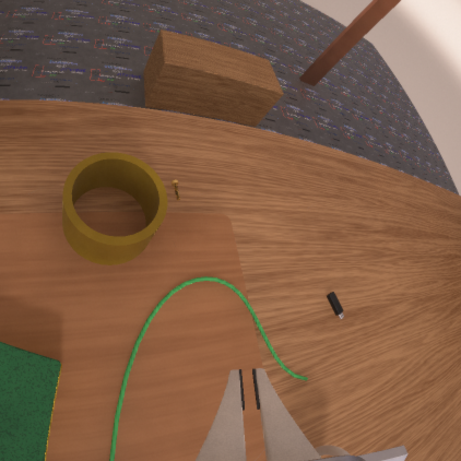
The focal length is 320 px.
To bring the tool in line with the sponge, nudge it left.
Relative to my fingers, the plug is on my right.
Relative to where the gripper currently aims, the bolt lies 62 millimeters left and 72 millimeters up.
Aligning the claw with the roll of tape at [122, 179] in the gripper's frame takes 109 millimeters left and 88 millimeters up.
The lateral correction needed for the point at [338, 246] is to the right.
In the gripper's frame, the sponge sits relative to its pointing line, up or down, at 37 millimeters down.
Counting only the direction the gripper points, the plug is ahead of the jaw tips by 197 millimeters.
